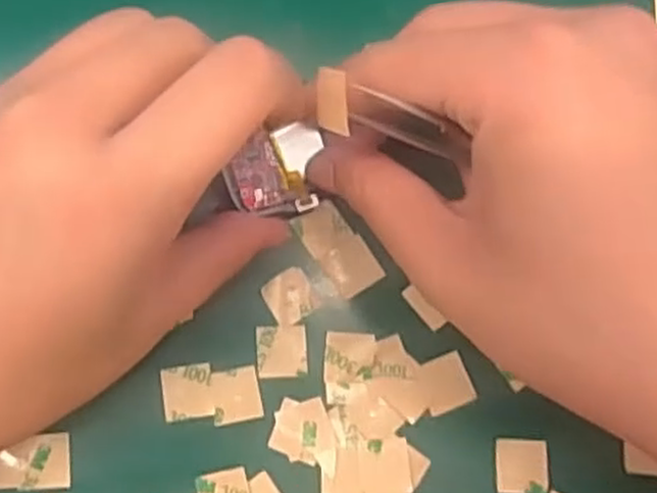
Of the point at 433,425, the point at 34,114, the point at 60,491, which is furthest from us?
the point at 433,425

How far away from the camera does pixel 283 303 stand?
0.238 m

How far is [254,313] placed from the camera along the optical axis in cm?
24.4

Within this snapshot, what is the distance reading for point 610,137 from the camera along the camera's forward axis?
0.545ft

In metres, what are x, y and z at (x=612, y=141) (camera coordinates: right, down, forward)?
(0.057, -0.023, 0.166)

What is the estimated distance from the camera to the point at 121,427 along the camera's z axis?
0.749 ft

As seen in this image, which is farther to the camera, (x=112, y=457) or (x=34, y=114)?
(x=112, y=457)

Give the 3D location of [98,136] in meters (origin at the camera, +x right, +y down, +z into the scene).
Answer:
(-0.050, -0.024, 0.156)

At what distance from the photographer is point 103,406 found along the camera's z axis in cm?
22.9

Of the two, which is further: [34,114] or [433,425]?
[433,425]

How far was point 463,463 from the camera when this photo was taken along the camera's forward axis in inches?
9.71

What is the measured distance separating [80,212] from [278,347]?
0.099 metres

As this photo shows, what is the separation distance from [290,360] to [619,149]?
0.379 feet

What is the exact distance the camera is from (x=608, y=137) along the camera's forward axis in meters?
0.166

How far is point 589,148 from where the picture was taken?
16.3 cm

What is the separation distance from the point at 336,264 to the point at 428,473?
6.6cm

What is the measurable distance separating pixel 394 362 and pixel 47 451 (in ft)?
0.354

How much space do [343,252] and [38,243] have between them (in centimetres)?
11.2

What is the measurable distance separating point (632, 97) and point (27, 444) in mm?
185

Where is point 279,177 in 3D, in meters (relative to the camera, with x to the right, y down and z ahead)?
(-0.016, -0.022, 0.234)

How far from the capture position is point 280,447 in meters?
0.235

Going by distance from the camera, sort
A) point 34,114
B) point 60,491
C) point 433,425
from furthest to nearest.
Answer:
point 433,425 > point 60,491 > point 34,114
